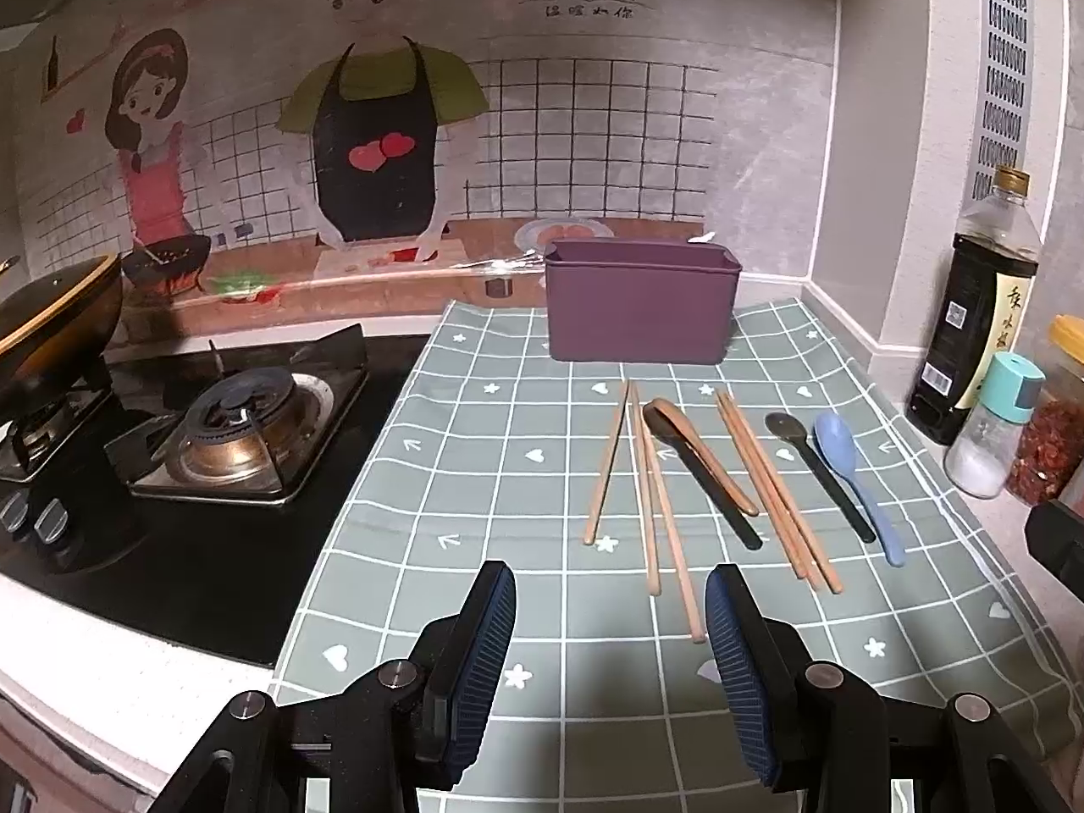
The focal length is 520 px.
Operator: is the purple holder near <622, 299> narrow enough for a gripper opening of 0.08 m? (Y/N)
Robot: N
Operator: Tell me whether the purple holder near <622, 299> has to head closer to the camera or farther from the camera to reach the gas stove near <174, 501>.
Robot: closer
Operator: To get the purple holder near <622, 299> to the blue spoon near <833, 440>, which way does it have to go in the frame: down or up?
Robot: down
Operator: From the purple holder near <622, 299>, is the black spoon near <782, 425> down or up in the frame?
Robot: down
